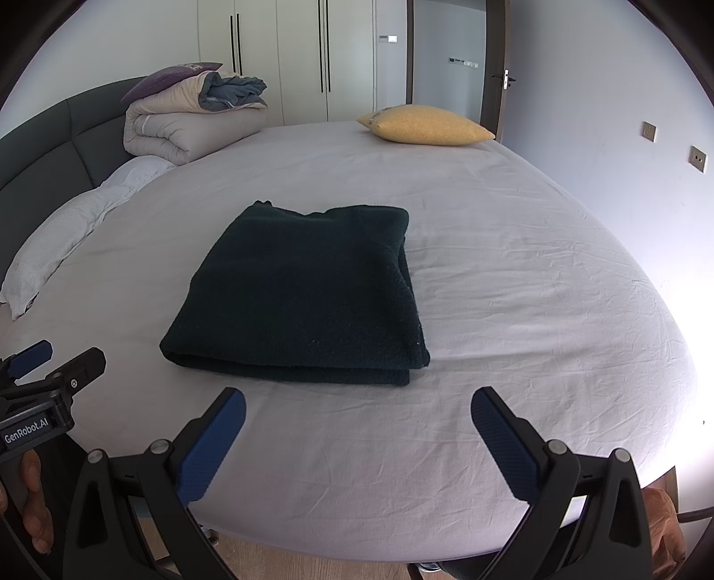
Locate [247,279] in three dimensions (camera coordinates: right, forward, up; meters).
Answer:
(-0.108, 0.253, 0.028)

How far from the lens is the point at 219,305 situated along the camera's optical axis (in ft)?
0.761

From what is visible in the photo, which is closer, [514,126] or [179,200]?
[179,200]

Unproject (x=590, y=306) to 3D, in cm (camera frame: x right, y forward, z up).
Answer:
(29.8, 26.1, 0.1)

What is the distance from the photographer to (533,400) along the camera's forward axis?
18.8 centimetres

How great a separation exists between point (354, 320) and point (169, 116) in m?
1.424

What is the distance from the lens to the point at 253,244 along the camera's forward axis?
0.967 ft

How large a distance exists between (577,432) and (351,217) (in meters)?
0.342

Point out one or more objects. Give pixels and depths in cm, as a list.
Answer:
- yellow pillow (424, 125): 74.3 cm

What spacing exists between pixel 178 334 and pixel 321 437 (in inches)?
6.14

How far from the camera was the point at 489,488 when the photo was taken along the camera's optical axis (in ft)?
0.479

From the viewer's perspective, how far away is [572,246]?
0.356 meters

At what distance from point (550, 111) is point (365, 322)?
247.5 centimetres

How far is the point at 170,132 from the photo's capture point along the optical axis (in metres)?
0.867

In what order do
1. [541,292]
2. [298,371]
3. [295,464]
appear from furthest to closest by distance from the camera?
[541,292], [298,371], [295,464]

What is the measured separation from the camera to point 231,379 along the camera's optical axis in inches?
8.47

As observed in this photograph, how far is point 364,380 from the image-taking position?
0.698 ft

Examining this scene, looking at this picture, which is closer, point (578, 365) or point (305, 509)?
point (305, 509)
